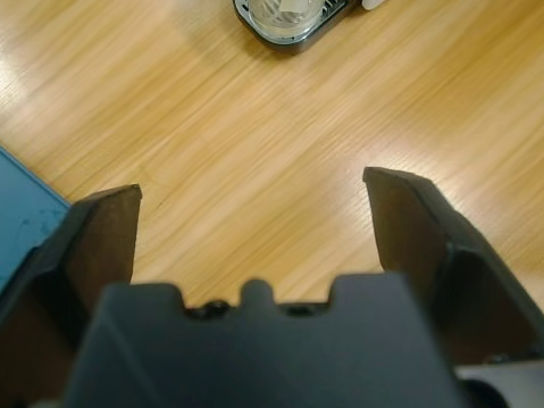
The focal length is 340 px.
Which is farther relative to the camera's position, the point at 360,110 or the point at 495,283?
the point at 360,110

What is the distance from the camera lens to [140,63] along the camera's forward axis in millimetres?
308

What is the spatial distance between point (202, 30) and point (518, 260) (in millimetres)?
341

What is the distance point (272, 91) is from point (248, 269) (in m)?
0.160

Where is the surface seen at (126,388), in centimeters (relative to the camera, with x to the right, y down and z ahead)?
(-1.9, 2.4, 4.3)

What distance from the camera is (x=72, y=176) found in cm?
29.4

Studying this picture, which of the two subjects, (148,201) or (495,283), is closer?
(495,283)

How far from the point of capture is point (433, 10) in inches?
12.47

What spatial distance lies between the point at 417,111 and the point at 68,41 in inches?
12.85

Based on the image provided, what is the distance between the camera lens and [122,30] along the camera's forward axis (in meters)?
0.311

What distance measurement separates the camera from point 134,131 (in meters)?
0.300

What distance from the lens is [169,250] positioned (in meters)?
0.287

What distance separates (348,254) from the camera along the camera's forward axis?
289 mm

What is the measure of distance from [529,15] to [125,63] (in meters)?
0.372

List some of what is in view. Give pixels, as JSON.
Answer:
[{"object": "drip tray", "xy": [242, 0]}]

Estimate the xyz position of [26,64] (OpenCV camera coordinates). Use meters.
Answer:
(-0.231, -0.132, 0.306)

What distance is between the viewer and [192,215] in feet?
0.956

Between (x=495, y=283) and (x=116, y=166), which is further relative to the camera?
(x=116, y=166)
